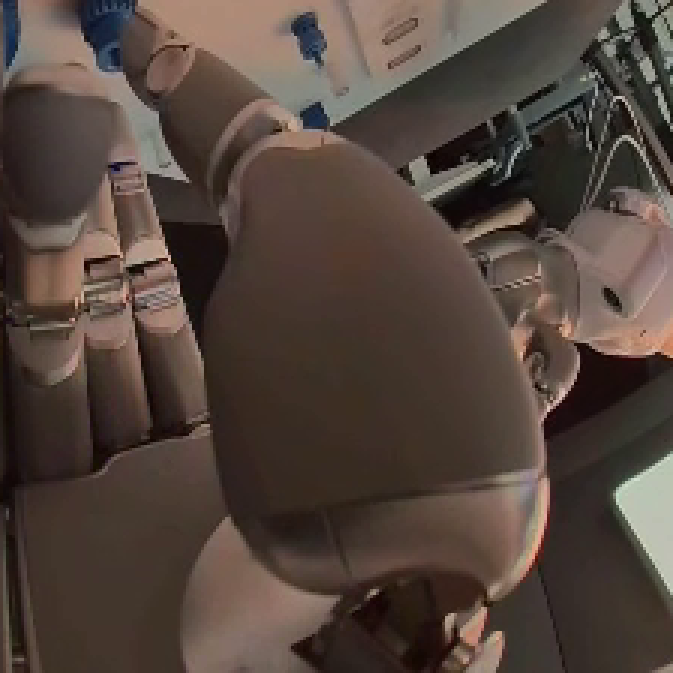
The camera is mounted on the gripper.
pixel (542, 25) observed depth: 13 in
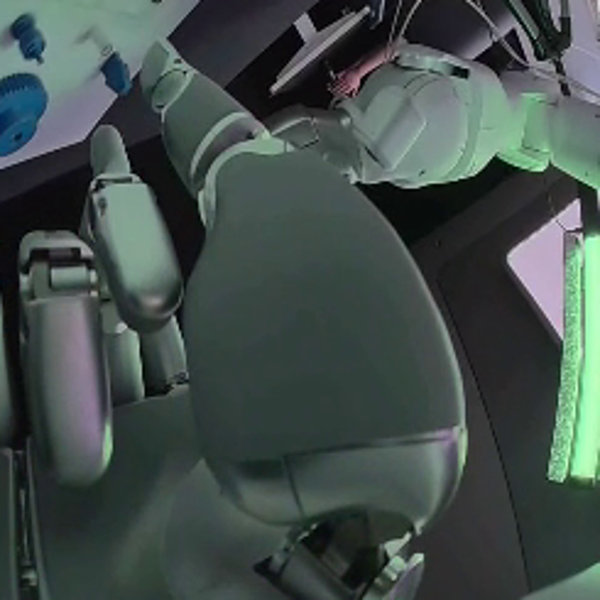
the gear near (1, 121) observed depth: 5 in
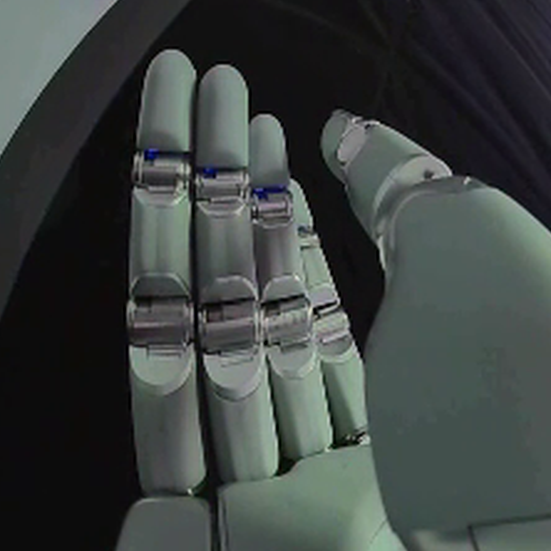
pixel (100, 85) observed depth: 11 in
